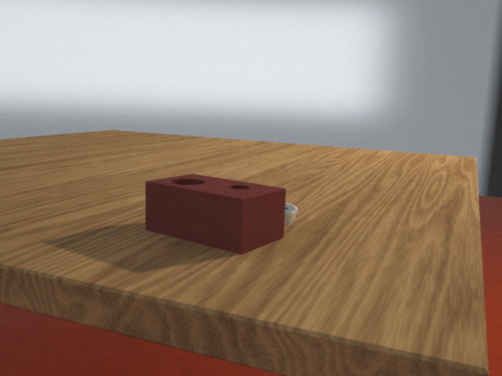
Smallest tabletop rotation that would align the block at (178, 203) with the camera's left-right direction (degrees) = 35
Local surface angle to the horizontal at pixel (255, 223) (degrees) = 90
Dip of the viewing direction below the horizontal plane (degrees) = 11
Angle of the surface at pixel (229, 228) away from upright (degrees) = 0
